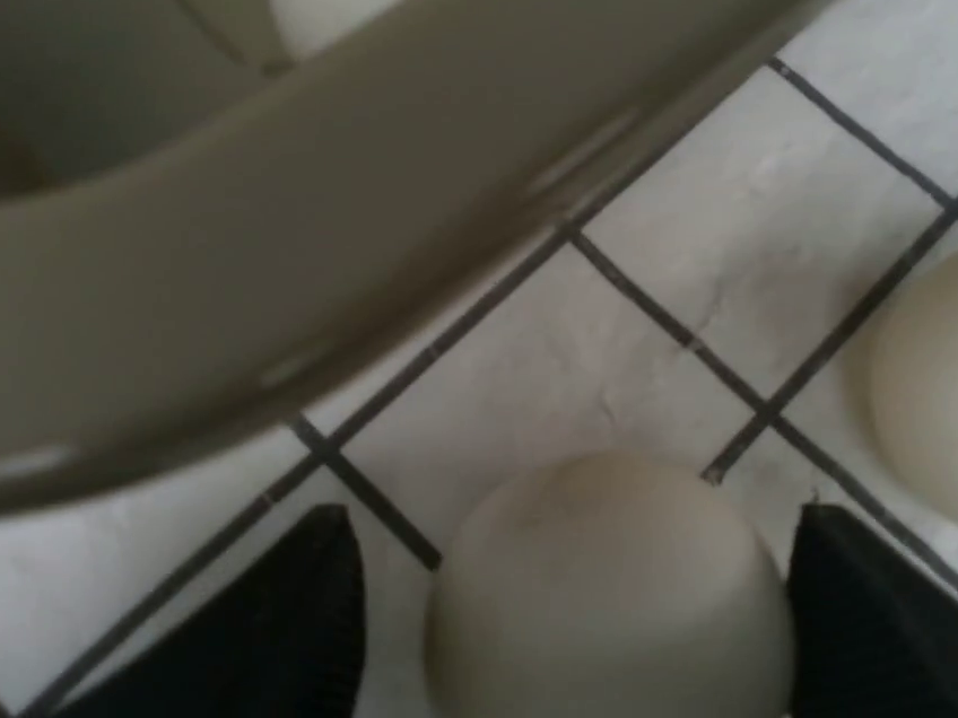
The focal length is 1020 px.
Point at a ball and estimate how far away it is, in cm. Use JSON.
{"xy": [612, 612], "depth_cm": 9.8}
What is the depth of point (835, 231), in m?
0.15
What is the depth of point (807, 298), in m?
0.15
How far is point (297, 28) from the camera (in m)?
0.13
